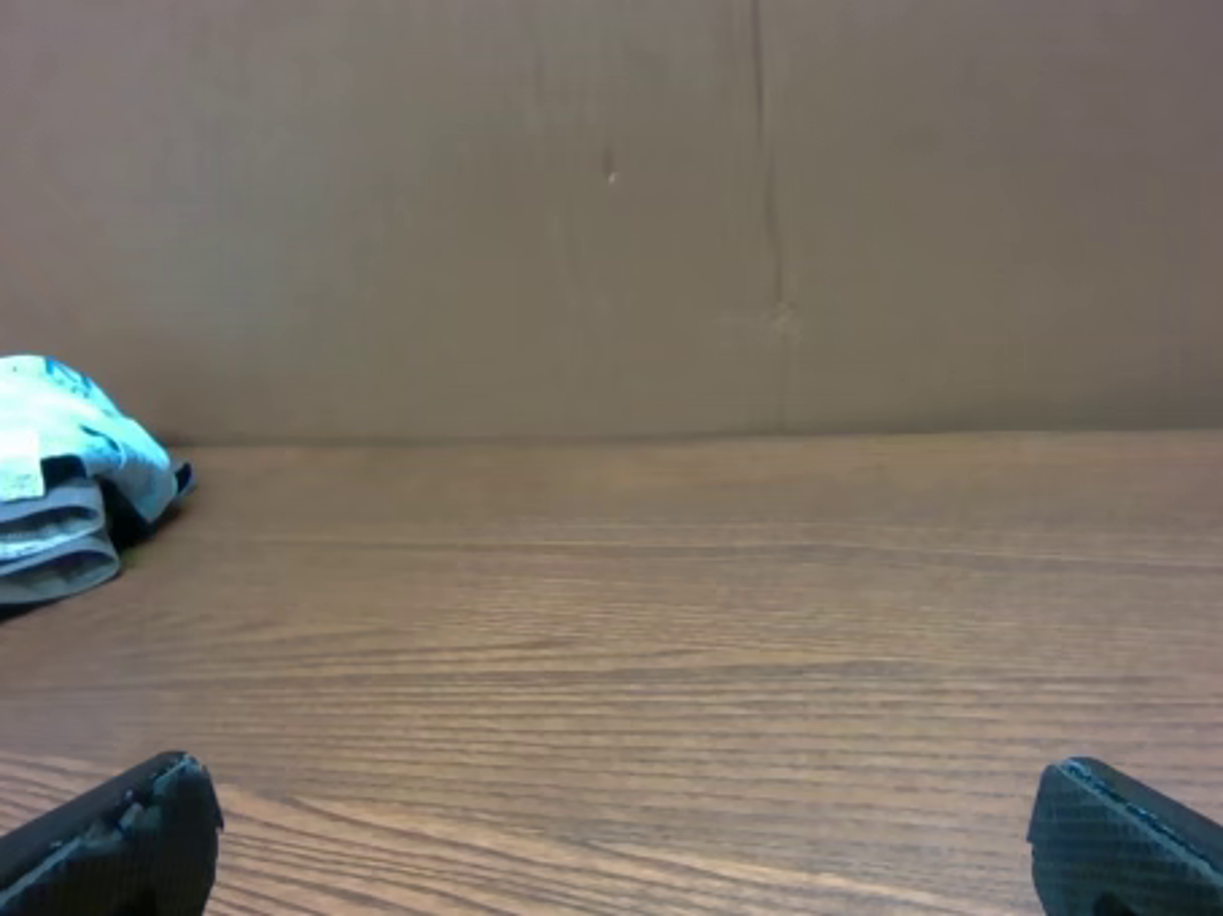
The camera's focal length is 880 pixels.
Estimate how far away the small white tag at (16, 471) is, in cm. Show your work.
True span ≈ 4.7 cm
Edges: (12, 429), (20, 498)
Span in pixels = √((20 − 12)² + (498 − 429)²) = 69 px
Distance = focal length × true span ÷ span in pixels = 880 × 4.7 ÷ 69 = 59.9 cm
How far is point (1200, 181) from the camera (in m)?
0.486
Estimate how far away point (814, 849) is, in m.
0.308
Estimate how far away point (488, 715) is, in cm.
40.4
